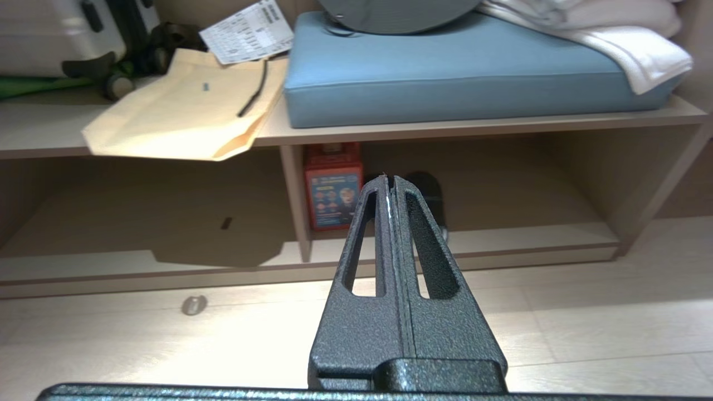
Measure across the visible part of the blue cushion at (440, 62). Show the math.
Actual size ≈ 57.1 cm
Edges: (288, 70), (604, 55)
Size in pixels = √((604 - 288)² + (70 - 55)²) = 316 px
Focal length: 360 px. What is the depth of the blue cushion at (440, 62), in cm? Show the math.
Depth = focal length × actual size / size in pixels = 360 × 57.1 / 316 = 65.1 cm
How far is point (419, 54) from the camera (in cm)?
66.8
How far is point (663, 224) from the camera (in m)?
1.052
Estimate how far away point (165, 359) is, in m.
0.777
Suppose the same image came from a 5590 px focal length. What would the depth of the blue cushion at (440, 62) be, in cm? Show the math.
Depth = focal length × actual size / size in pixels = 5590 × 57.1 / 316 = 1010.1 cm
